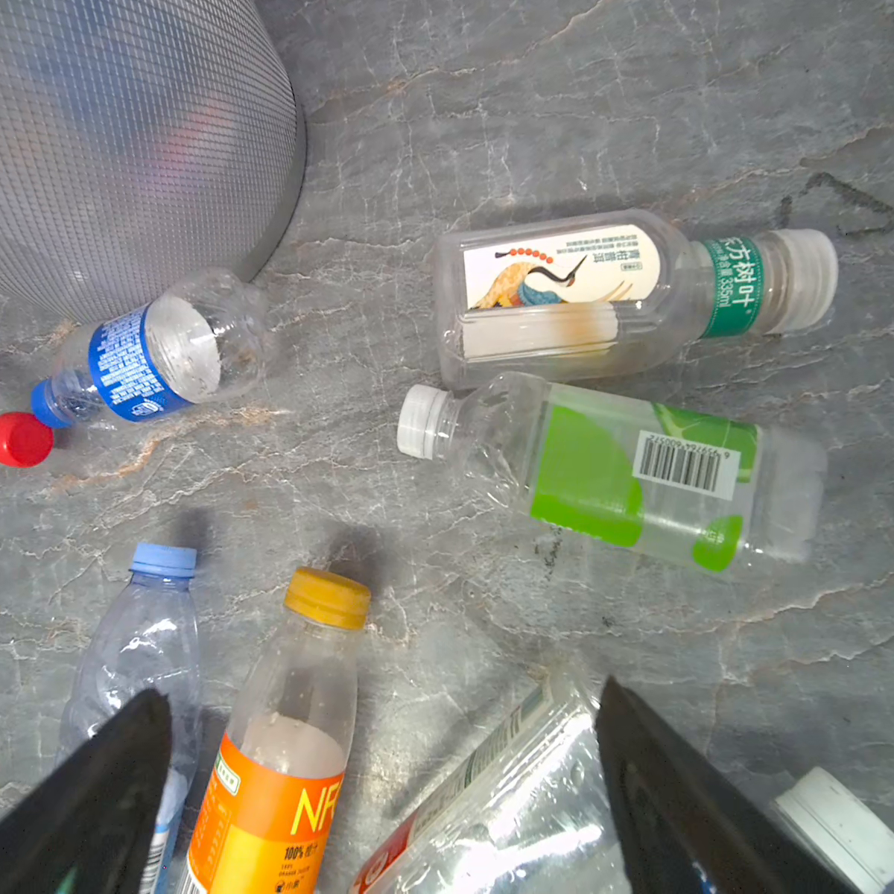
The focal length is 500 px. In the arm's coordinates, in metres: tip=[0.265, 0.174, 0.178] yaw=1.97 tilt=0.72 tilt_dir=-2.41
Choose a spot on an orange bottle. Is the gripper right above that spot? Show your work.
Orange bottle: pixel (279, 775)
Where the gripper would land: (469, 609)
Offset right in the image ≈ -0.074 m
Offset up in the image ≈ -0.057 m
Image right, in the arm's axes = (cos(yaw), sin(yaw)) = (cos(1.97), sin(1.97)) = (-0.389, 0.921)
Image up, in the arm's axes = (-sin(yaw), cos(yaw)) = (-0.921, -0.389)
Move = offset right × image right + offset up × image up = -0.074 × (-0.389, 0.921) + (-0.057) × (-0.921, -0.389) = (0.081, -0.046) m
Goal = tip + move = (0.265, 0.174) + (0.081, -0.046) = (0.346, 0.128) m
Length of the move = √(0.081² + (-0.046)²) = 0.093 m
Lined up (within 0.02 m)? 0.093 ≥ 0.02, so no
